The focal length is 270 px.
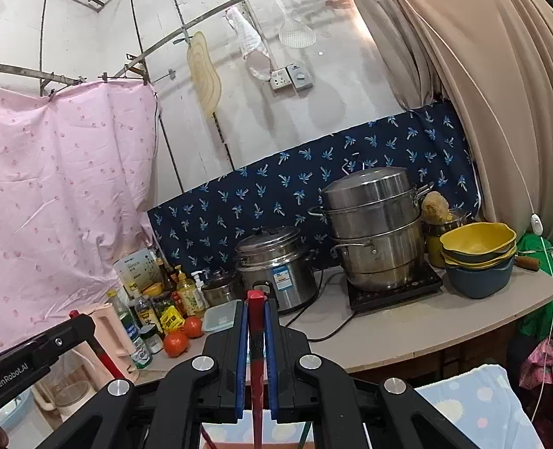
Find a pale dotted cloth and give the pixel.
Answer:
(471, 409)

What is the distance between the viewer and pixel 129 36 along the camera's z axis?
1157mm

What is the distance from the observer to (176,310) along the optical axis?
0.958m

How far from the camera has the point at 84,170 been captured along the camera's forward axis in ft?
2.880

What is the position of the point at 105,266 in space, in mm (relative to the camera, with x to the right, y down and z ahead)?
(-691, 163, 940)

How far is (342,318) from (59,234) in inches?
37.67

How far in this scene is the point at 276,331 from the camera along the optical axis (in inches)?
3.72

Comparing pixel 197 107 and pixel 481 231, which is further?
pixel 197 107

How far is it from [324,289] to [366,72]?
0.944m

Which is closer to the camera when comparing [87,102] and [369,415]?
[369,415]

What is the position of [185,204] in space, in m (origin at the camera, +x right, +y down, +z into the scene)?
(-0.405, -0.092, 1.167)

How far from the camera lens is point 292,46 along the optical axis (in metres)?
0.861

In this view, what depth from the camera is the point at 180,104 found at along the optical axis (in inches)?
46.99

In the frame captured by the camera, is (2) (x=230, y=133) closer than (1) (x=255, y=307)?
No

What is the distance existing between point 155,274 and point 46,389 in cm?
76.5

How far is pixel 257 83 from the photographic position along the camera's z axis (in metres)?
1.118

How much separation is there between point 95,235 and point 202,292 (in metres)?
0.505

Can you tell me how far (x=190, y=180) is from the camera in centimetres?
125.3
